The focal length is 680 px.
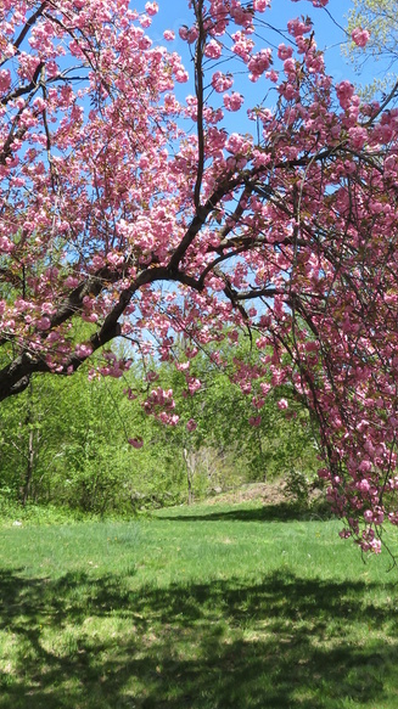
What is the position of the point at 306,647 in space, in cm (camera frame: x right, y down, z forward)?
(102, 277, 687)

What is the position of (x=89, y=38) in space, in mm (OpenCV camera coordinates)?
(-1279, -3696, 7511)

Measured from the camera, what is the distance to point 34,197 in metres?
8.04

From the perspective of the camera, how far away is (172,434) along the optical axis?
87.0ft

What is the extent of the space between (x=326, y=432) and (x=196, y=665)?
2.46 m

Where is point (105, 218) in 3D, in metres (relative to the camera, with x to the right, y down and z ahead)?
(-1.09, -1.59, 7.73)

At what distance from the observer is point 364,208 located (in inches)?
196

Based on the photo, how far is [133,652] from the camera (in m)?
6.94

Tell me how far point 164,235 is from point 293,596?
15.7 feet

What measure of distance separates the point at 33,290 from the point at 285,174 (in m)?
3.57

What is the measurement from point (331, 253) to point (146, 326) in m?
4.14

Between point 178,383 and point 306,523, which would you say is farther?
point 306,523

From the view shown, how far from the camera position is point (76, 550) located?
1129 cm

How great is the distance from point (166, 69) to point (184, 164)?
1.94 meters

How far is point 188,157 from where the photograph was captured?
7.02 metres

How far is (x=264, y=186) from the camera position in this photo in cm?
497

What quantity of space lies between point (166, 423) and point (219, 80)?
13.4 feet

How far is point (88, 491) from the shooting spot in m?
20.8

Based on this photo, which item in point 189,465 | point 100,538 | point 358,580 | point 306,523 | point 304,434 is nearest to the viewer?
point 358,580

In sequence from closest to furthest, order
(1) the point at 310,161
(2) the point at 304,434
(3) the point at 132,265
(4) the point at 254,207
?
1. (1) the point at 310,161
2. (4) the point at 254,207
3. (3) the point at 132,265
4. (2) the point at 304,434

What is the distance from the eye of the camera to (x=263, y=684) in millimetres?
6024

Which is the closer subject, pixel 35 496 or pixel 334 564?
pixel 334 564

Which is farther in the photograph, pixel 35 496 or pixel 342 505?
pixel 35 496
